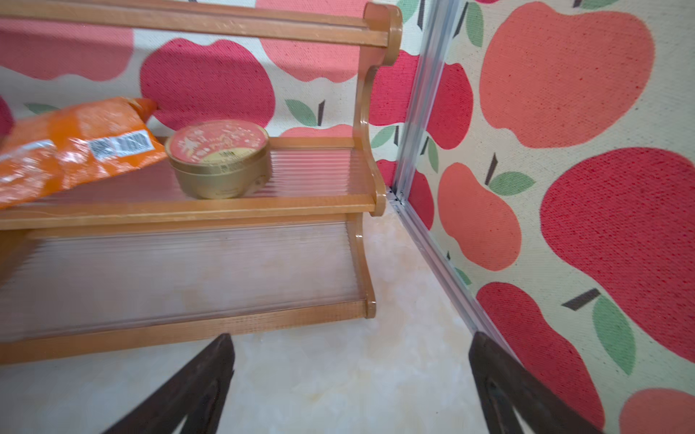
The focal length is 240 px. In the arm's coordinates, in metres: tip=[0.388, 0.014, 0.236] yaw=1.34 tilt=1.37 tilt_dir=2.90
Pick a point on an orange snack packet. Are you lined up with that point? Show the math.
Orange snack packet: at (71, 150)
Going straight down, the gripper lands: below the image
Error right in the image ~ -0.256 m
Error up in the image ~ 0.159 m
Image right, in the arm's axes = (cos(yaw), sin(yaw)) = (cos(1.34), sin(1.34)) = (0.229, 0.973)
Image up, in the arm's axes = (-sin(yaw), cos(yaw)) = (-0.973, 0.229)
Move = error right * image right + error up * image up = -0.256 * (0.229, 0.973) + 0.159 * (-0.973, 0.229) = (-0.213, -0.213) m
New position = tip + move = (0.388, 0.014) + (-0.213, -0.213) = (0.175, -0.199) m
Distance to move = sqrt((-0.213)**2 + (-0.213)**2) = 0.301 m
Lined up (within 0.02 m)? 0.301 >= 0.02, so no
